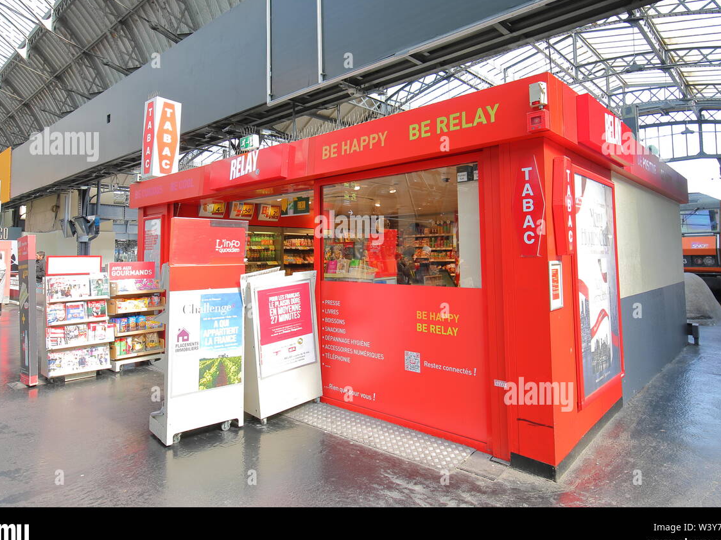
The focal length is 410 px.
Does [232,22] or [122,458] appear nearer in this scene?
[122,458]

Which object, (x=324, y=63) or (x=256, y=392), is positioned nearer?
(x=256, y=392)

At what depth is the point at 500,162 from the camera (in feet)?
11.2

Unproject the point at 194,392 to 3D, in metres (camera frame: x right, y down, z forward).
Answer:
(-1.55, 1.13, 3.84)

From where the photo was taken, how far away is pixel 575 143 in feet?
11.3

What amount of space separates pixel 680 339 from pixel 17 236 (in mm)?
27598

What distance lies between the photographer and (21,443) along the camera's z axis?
3.76 m

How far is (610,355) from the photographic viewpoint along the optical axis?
427cm

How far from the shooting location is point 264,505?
2.77 m

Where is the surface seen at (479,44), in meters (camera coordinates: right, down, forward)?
(1.28, -2.43, 4.43)

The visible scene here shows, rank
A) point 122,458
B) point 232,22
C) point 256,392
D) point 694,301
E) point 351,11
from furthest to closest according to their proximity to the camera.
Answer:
point 694,301
point 232,22
point 351,11
point 256,392
point 122,458

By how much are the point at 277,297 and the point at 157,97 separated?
5.68 meters

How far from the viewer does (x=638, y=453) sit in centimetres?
361

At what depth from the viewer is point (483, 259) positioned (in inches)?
142

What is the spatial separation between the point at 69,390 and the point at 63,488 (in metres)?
2.96

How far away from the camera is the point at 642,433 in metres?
4.02

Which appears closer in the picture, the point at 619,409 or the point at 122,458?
the point at 122,458

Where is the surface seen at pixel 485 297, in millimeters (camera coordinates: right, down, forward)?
(1062, 230, 3583)

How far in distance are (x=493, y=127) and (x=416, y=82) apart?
16618 millimetres

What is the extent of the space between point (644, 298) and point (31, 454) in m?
6.88

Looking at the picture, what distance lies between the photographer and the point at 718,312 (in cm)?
1048

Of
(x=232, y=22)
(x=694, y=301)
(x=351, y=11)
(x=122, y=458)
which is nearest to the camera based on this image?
(x=122, y=458)

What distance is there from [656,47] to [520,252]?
20776 mm
